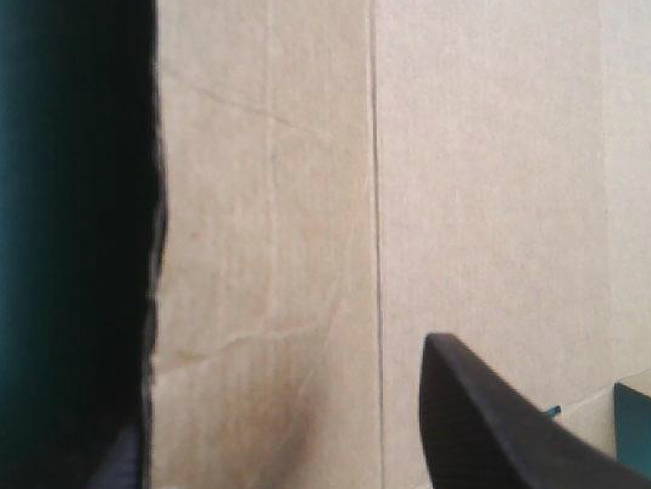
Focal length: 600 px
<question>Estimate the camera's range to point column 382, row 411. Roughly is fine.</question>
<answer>17 cm</answer>
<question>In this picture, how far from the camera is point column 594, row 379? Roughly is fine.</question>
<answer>27 cm</answer>
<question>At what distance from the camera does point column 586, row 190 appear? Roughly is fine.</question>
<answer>27 cm</answer>
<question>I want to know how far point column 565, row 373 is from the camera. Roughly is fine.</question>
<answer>25 cm</answer>
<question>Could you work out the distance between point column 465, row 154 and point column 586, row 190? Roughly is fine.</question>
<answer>9 cm</answer>
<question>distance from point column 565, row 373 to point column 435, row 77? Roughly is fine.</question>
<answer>14 cm</answer>
